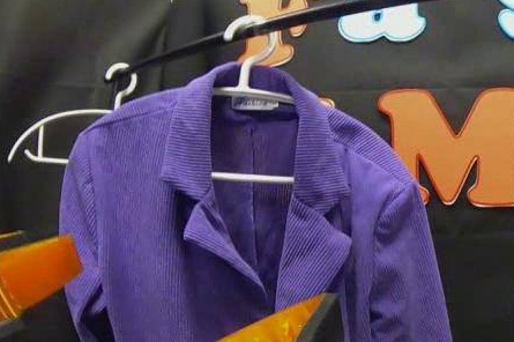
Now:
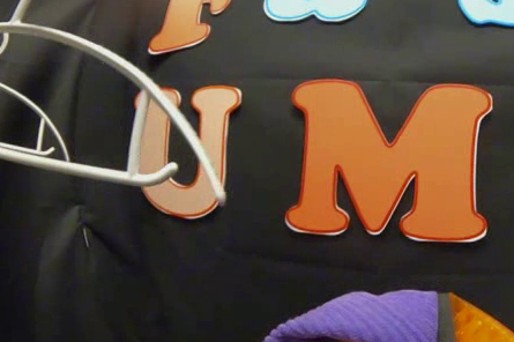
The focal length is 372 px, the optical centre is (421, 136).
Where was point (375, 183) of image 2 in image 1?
[447, 165]
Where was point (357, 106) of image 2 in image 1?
[430, 109]
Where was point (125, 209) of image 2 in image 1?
hidden
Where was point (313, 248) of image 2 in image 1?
hidden
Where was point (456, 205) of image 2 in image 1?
[508, 178]
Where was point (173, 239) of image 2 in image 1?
hidden
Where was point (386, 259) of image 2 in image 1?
[458, 222]
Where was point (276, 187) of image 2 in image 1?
hidden
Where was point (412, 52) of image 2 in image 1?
[467, 64]
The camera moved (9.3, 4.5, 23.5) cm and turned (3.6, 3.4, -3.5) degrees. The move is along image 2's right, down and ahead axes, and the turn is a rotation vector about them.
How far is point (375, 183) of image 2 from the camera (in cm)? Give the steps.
Match in image 1: (447, 165)
Lens distortion: too large to triangulate
Depth by eye ≈ 68.5 cm
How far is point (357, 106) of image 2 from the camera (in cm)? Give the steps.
Match in image 1: (430, 109)
Lens distortion: small
Without the rotation = (430, 109) rotated by (-3.6, -3.4, 3.5) degrees = (409, 132)
Parallax in x = 409 − 357 = 52 px
Pixels from centre = 409 − 421 = -12 px
Depth = (focal length × move right − pixels from centre × move ahead) ÷ parallax = (372 × 9.3 − (-12) × 23.5) ÷ 52 = (3459.6 − (-282)) ÷ 52 = 3741.6 ÷ 52 = 72.0 cm
